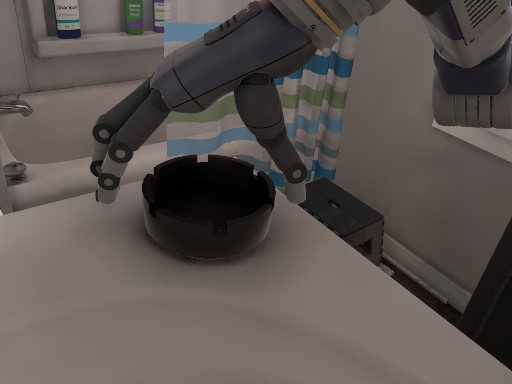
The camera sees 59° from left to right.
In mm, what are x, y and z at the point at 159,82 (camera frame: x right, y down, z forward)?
(-59, -67, 273)

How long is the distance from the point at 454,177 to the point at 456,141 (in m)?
0.12

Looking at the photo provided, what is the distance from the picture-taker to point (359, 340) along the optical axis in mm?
278

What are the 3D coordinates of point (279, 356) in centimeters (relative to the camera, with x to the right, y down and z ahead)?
(1.4, 9.8, 26.8)

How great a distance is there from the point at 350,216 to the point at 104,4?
122.2cm

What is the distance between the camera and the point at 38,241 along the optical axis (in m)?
0.33

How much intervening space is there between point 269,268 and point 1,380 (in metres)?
0.17

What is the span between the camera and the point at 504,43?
0.40m

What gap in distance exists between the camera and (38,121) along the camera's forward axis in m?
1.70

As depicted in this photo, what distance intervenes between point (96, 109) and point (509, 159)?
1.50 metres

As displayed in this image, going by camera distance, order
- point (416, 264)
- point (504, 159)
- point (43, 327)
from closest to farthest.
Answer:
point (43, 327)
point (504, 159)
point (416, 264)

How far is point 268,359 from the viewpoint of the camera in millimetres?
266

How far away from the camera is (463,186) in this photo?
4.630 feet

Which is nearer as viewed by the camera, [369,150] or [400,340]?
[400,340]

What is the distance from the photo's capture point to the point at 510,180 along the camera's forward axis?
128.8 centimetres

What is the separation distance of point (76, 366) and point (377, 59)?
4.953 ft

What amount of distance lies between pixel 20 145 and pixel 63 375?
165.3 centimetres

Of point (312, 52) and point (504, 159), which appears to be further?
point (504, 159)

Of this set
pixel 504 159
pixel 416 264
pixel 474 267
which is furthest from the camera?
pixel 416 264

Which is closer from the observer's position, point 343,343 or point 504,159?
point 343,343

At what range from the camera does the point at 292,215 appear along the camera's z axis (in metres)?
0.38

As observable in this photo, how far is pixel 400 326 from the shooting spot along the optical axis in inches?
11.47

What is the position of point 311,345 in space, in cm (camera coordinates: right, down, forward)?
(3.4, 9.5, 27.7)
